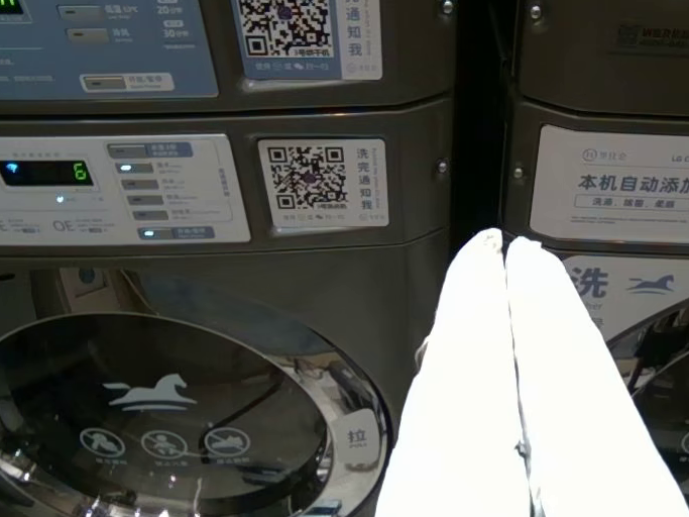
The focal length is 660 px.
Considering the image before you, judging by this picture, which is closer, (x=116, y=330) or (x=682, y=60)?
(x=682, y=60)

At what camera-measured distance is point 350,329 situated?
0.668m

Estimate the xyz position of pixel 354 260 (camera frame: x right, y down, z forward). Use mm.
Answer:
(11, 2, 609)

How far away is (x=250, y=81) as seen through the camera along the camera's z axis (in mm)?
501

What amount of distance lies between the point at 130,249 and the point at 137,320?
0.382 ft

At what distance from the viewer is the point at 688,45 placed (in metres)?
0.441

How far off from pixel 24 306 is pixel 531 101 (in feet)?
1.672

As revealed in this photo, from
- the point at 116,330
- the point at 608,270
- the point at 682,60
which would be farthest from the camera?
the point at 116,330

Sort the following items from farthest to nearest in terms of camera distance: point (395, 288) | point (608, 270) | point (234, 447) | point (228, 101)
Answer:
point (234, 447) > point (395, 288) > point (608, 270) > point (228, 101)

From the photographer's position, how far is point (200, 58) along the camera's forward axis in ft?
1.604

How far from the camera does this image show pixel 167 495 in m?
0.879

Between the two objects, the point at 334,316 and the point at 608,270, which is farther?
the point at 334,316

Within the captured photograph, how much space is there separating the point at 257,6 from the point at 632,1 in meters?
0.249

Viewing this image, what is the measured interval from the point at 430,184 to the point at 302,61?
0.148 m

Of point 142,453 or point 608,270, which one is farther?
point 142,453

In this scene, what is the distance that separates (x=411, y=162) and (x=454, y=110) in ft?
0.188

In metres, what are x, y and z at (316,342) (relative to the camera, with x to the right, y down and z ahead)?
(-0.027, 0.086, 0.685)

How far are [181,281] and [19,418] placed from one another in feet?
1.067

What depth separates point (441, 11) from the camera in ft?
1.565

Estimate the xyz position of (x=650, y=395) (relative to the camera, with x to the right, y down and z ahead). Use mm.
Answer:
(341, 152, 696)

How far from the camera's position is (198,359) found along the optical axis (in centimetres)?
72.5

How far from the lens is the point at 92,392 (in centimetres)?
77.2

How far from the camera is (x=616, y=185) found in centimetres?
52.1
